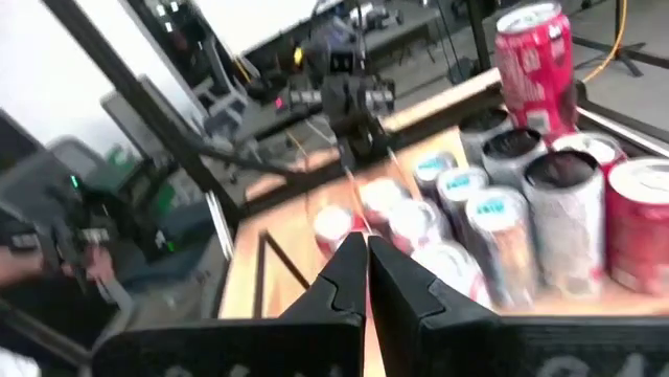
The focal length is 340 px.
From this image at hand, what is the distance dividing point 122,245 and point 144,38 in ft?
9.725

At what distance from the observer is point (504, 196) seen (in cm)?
31.4

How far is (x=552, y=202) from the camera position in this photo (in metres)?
0.272

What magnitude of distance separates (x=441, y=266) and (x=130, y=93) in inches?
25.82

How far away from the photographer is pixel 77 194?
2.646 ft

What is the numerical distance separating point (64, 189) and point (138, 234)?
0.641 ft

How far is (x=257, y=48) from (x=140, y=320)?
8.315ft

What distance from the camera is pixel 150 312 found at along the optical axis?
155.7cm

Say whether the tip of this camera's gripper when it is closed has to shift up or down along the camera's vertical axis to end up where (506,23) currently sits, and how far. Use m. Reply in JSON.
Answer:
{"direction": "up", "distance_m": 0.181}

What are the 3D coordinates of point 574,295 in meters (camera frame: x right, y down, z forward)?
(0.235, 0.108, 0.338)

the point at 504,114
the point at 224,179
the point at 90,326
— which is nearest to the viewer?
the point at 504,114

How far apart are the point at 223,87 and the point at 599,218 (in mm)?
3184

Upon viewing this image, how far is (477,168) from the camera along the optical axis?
14.13 inches

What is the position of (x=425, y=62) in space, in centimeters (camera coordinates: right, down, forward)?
(86.8, -129.0, 345.3)

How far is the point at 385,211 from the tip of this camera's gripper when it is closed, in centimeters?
29.5

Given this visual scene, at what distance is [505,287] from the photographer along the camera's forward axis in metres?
0.335

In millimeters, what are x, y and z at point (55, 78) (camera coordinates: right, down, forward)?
(-2405, -929, 2817)

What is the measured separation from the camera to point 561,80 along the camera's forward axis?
0.323 m

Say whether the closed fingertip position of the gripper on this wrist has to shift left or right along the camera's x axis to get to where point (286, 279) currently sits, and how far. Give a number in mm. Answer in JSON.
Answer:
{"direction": "left", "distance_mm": 111}

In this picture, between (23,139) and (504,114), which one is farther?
(23,139)

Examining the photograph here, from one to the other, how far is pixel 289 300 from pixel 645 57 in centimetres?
262.4

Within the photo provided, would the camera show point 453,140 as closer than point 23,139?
Yes

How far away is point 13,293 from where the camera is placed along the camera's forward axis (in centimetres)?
193.6

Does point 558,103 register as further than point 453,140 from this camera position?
No

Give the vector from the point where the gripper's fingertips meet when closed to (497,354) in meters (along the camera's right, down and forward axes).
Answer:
(0.006, -0.001, -0.073)

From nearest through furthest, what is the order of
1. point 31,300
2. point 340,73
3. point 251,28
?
point 340,73 → point 31,300 → point 251,28

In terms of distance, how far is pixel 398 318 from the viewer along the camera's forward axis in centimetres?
6.9
